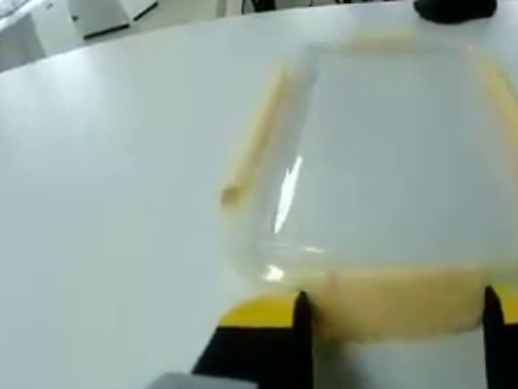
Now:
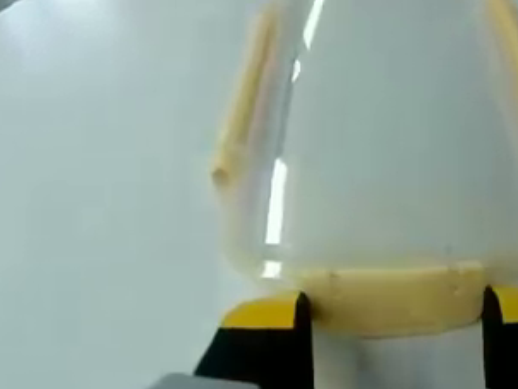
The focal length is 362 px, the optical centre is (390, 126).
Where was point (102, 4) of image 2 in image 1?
[115, 91]
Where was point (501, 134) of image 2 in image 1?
out of view
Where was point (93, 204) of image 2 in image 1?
[133, 366]
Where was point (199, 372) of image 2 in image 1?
on the gripper
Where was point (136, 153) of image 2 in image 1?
[196, 303]
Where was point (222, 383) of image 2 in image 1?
on the gripper
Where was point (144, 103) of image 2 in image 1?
[197, 233]
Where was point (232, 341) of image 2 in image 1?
on the gripper
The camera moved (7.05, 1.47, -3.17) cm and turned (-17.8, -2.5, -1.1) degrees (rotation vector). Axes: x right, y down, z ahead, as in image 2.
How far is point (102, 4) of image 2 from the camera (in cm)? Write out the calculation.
Same point in image 1: (115, 91)
Lens distortion: too large to triangulate
Depth ≈ 28.0 cm
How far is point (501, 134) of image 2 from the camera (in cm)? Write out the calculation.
Same point in image 1: out of view, so can't triangulate
Depth ≈ 16.3 cm
